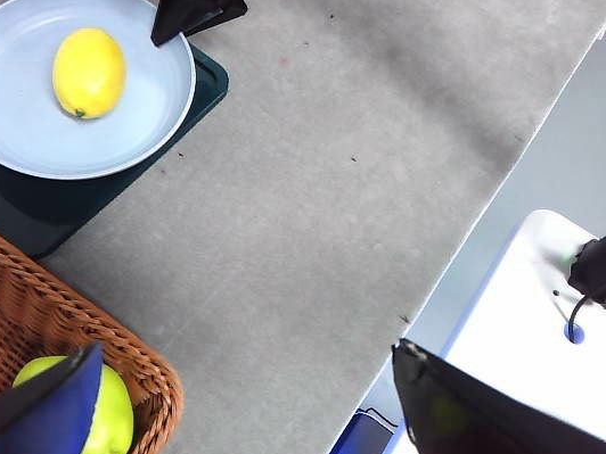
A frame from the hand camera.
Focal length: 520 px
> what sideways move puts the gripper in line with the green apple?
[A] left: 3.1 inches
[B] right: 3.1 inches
A
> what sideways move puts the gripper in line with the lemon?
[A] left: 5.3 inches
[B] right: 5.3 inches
A
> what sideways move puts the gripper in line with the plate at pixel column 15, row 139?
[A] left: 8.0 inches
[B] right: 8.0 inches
A
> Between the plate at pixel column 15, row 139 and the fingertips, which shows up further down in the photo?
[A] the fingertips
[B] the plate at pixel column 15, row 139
A
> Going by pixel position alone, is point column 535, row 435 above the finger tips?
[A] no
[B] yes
A
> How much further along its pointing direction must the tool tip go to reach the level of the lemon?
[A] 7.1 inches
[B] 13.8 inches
B
